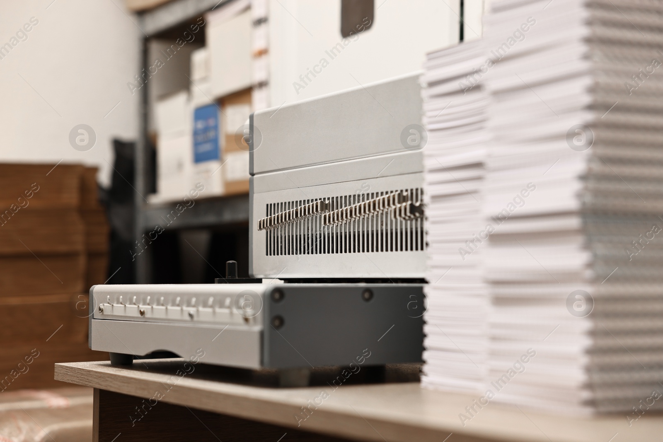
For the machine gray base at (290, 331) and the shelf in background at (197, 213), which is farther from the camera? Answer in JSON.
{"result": "shelf in background"}

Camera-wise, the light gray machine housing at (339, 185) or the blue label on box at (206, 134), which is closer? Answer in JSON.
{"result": "light gray machine housing"}

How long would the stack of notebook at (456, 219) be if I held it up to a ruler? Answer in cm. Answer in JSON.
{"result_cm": 40.2}

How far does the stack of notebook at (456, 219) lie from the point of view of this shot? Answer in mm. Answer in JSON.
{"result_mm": 1291}

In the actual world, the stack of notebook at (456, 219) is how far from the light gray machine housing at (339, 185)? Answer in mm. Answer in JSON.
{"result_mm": 213}

